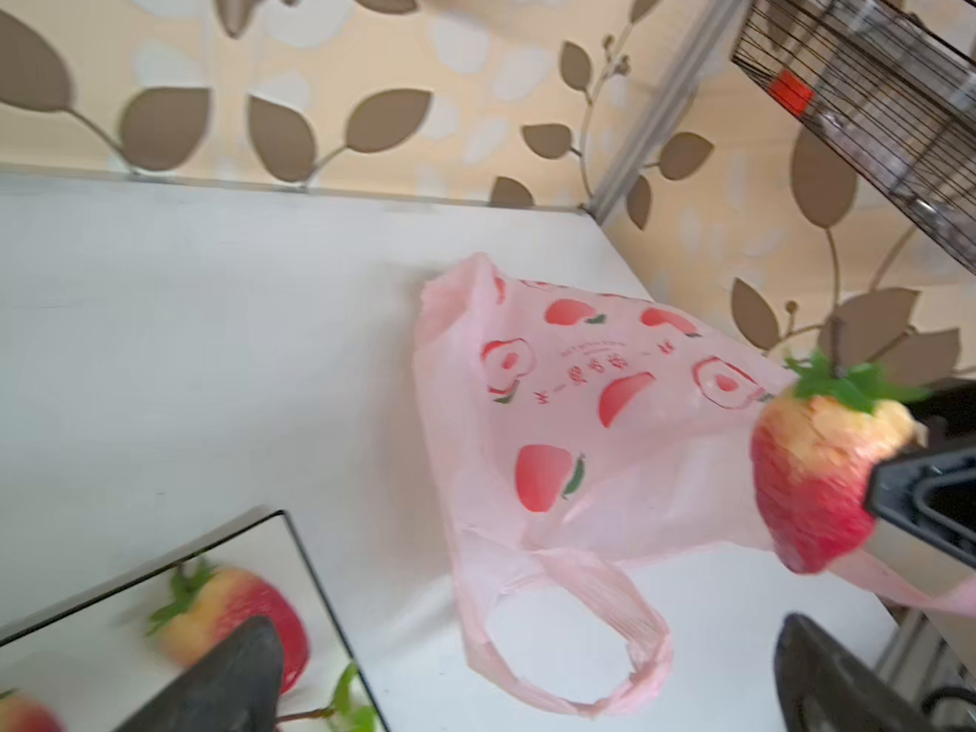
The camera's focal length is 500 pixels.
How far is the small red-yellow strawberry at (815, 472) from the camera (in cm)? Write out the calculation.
Real size ≈ 7.1 cm
Edges: (779, 556), (862, 365)
Size in pixels = √((862 - 779)² + (556 - 365)²) = 208 px
Distance from the camera = focal length · real size / size in pixels = 500 · 7.1 / 208 = 17.1 cm
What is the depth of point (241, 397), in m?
0.393
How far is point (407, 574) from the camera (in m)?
0.368
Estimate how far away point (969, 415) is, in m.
0.201
